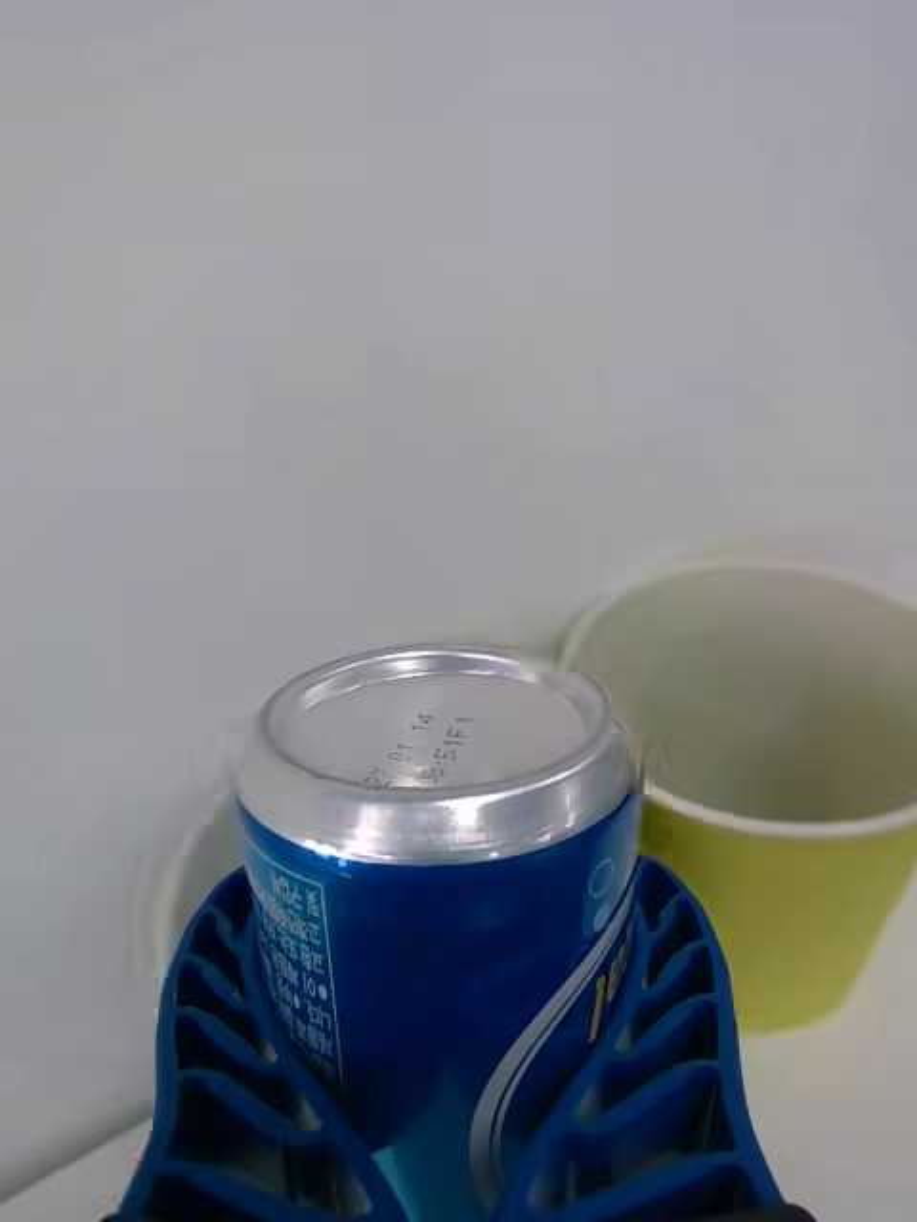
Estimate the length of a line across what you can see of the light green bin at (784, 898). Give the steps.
True size ≈ 24.0 cm
Edges: (708, 566), (871, 949)
Size in pixels = √((871 - 708)² + (949 - 566)²) = 416 px
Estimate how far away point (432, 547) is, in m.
0.374
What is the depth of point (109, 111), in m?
0.255
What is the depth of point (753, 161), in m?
0.364
